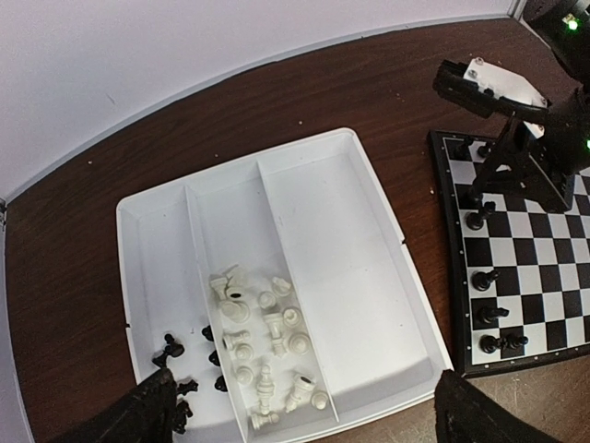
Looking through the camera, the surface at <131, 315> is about 255 millimeters away.
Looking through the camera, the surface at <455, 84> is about 198 millimeters away.
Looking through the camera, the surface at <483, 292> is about 268 millimeters away.
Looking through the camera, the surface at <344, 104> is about 381 millimeters away.
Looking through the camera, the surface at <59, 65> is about 284 millimeters away.
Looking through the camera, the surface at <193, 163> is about 358 millimeters away.
